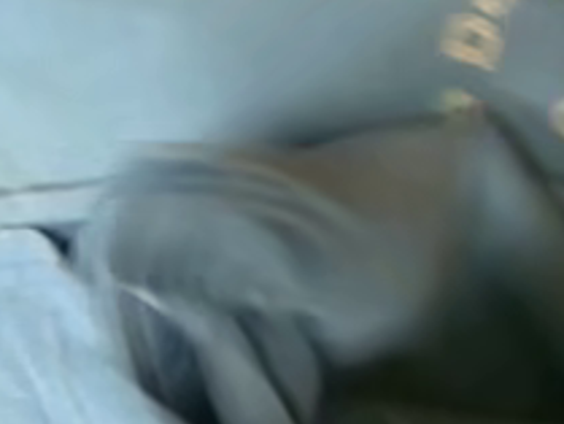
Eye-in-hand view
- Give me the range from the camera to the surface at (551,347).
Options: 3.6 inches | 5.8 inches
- 5.8 inches
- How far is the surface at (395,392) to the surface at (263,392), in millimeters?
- 23 millimeters.
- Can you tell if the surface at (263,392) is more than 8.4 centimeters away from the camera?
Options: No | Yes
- Yes
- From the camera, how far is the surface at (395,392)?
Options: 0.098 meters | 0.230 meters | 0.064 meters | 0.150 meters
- 0.150 meters
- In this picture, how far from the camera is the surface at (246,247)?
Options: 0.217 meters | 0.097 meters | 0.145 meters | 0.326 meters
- 0.145 meters
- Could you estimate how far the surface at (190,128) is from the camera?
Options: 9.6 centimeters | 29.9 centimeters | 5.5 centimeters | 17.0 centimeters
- 17.0 centimeters
